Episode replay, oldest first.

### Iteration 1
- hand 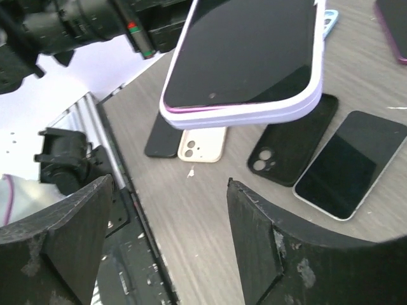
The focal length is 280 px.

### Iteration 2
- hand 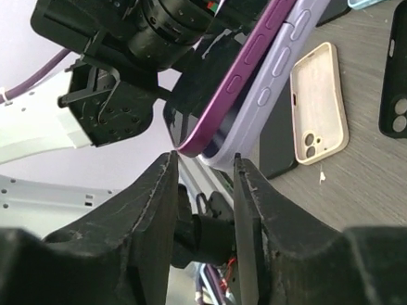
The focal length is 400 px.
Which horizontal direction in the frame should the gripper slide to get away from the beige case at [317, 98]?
Left
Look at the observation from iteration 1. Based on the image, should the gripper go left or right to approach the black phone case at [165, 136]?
Left
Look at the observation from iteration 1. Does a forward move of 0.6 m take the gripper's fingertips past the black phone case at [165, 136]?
Yes
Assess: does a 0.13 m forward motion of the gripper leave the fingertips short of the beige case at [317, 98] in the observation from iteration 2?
Yes
